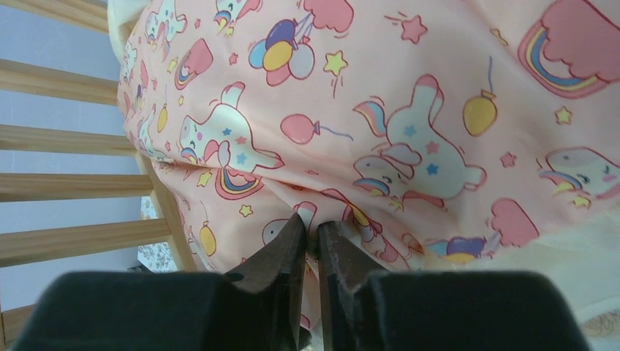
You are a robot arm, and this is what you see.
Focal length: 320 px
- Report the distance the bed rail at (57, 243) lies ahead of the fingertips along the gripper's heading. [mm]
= 61
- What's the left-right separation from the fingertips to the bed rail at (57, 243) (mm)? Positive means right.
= -241
